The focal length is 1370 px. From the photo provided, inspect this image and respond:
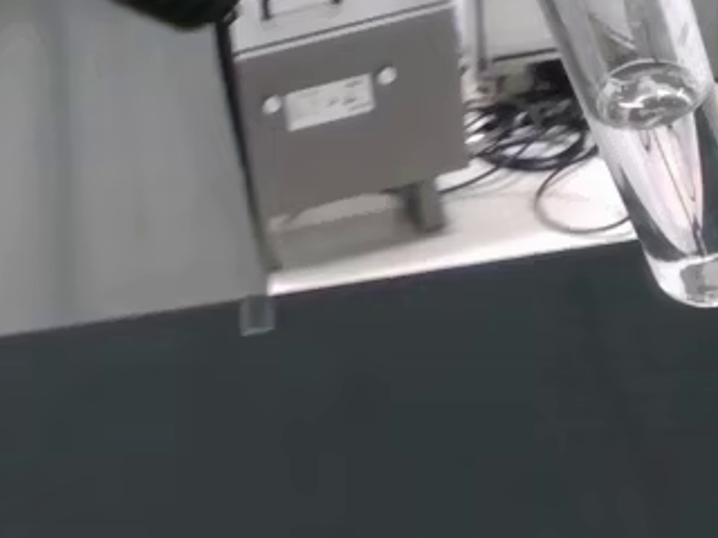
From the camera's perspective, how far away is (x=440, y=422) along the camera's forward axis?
0.737m

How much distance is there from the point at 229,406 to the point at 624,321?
0.230m

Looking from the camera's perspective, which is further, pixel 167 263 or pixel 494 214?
pixel 494 214

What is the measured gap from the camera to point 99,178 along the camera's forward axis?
59.14 inches

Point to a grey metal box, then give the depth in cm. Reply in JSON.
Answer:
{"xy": [348, 106], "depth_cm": 213.4}

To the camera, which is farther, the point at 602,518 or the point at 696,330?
the point at 696,330

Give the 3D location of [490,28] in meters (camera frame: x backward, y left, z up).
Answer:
(-2.422, -0.228, 0.422)

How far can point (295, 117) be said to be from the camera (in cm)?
210.8

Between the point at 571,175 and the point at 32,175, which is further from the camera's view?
the point at 571,175

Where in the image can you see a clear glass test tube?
(645, 72)

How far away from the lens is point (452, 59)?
2163 millimetres

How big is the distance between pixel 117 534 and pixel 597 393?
0.264m

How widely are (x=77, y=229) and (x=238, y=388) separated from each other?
2.587ft

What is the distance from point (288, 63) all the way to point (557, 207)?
1.788 feet

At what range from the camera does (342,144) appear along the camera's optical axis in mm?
2158

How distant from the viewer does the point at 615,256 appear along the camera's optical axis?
0.857m

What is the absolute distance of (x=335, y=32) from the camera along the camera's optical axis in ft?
6.818

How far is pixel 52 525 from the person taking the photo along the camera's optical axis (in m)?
0.695

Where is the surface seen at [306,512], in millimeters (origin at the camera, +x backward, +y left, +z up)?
(-687, 26, -123)
